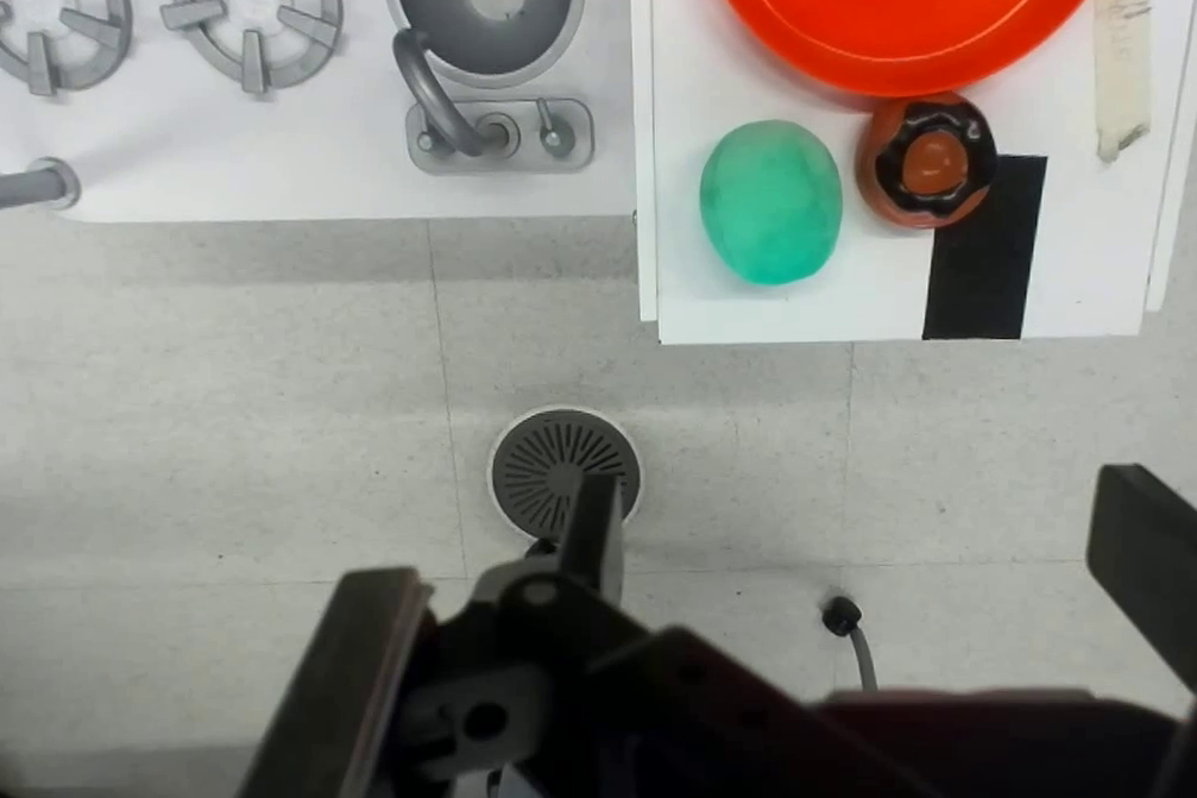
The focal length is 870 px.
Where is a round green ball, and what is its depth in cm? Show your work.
Location: (770, 186)
Endpoints: (771, 120), (771, 284)
Apparent size = 284 - 120 = 164 px
Actual size ≈ 6.7 cm
Distance = focal length × actual size / apparent size = 870 × 6.7 / 164 = 35.5 cm
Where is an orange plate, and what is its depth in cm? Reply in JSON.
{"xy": [898, 37], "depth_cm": 38.0}
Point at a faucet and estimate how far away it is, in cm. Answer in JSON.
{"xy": [470, 142], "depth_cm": 61.3}
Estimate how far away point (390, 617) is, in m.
0.105
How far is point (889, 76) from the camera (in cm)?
37.8
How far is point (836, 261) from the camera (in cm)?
41.8
